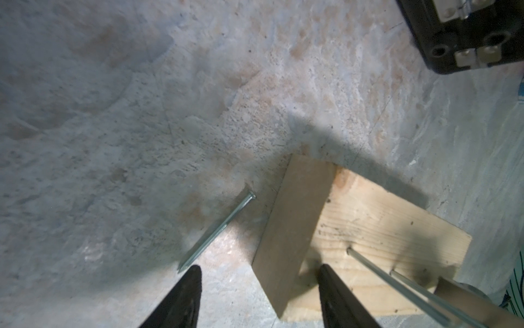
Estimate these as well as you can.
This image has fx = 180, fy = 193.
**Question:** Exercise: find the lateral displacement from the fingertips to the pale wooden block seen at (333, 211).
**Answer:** Right by 3.6 centimetres.

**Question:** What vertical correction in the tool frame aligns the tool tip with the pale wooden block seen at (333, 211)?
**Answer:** Up by 3.0 centimetres.

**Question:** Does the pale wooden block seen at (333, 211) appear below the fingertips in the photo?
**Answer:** No.

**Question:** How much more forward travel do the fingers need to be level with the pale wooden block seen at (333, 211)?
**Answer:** ~0.8 centimetres.

